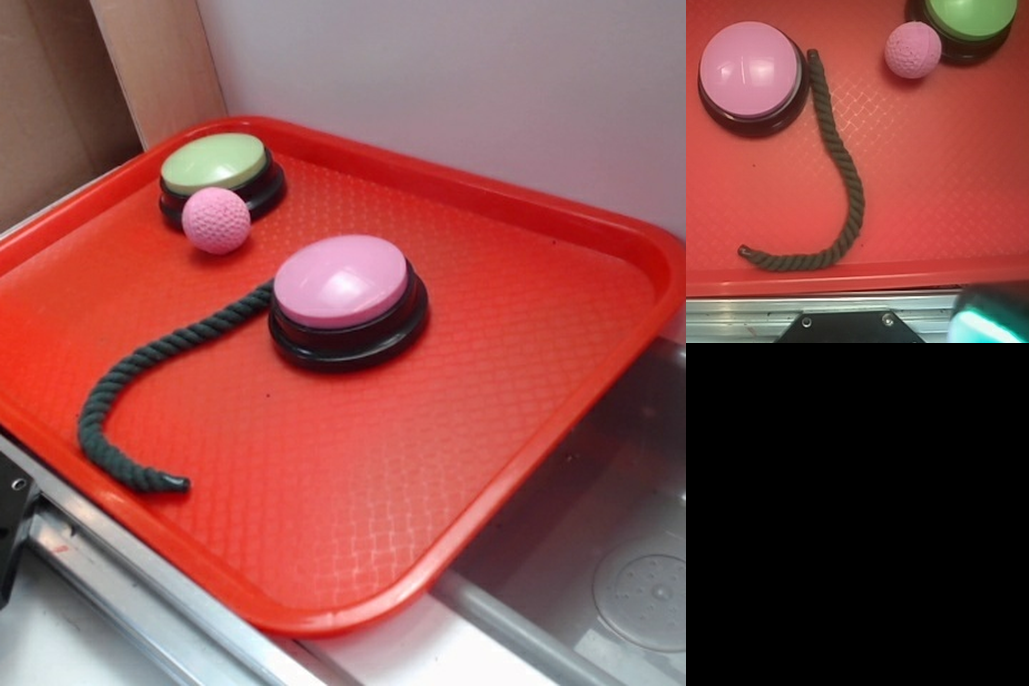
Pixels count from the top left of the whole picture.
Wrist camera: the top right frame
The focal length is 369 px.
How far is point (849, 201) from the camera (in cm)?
30.0
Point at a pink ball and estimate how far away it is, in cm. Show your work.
Pixel: (912, 49)
Edge pixels: (913, 21), (913, 79)
Size in pixels = 79 - 21 = 58 px
True size ≈ 4.3 cm
Depth = focal length · true size / size in pixels = 369 · 4.3 / 58 = 27.4 cm
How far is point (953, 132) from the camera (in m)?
0.303
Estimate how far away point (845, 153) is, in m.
0.300
